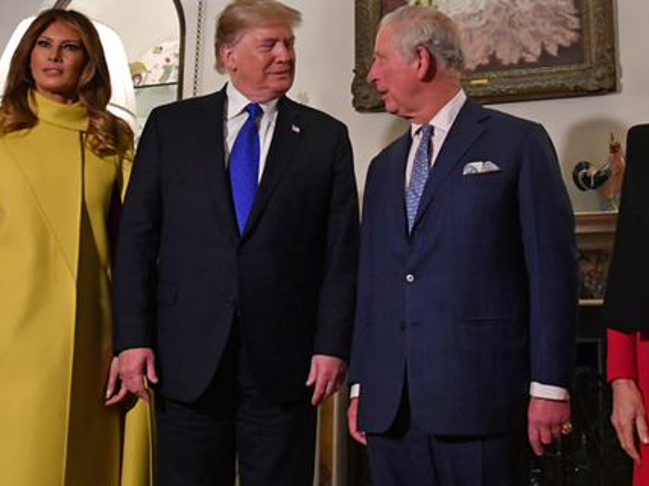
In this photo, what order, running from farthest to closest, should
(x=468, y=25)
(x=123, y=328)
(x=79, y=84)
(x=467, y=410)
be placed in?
(x=468, y=25) → (x=79, y=84) → (x=123, y=328) → (x=467, y=410)

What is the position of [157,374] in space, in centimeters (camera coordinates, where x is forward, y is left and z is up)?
(179, 39, -31)

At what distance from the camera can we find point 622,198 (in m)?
1.67

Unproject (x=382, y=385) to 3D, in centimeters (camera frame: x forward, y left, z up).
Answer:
(161, -13, -31)

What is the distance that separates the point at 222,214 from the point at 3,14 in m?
3.29

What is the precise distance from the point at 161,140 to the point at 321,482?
5.66 feet

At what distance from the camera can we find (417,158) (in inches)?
69.6

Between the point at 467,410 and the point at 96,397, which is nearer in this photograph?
the point at 467,410

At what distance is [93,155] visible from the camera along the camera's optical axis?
211cm

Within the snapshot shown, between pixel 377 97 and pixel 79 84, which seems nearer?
pixel 79 84

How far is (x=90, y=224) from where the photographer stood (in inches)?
80.5

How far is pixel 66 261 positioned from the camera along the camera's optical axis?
6.43ft

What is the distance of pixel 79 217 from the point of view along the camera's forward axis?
2.01 m

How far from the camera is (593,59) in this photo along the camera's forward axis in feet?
10.2

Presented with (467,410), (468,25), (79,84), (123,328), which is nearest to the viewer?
(467,410)

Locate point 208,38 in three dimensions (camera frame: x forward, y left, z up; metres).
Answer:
(3.79, 0.58, 1.03)

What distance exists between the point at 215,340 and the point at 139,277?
0.25 meters

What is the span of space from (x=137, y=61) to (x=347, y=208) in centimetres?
291

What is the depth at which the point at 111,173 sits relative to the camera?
2119 mm

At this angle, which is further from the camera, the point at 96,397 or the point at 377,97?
the point at 377,97

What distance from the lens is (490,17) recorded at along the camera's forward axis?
3317mm

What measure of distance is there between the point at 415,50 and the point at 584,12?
169 cm

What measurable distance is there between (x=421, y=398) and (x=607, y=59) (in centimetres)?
214
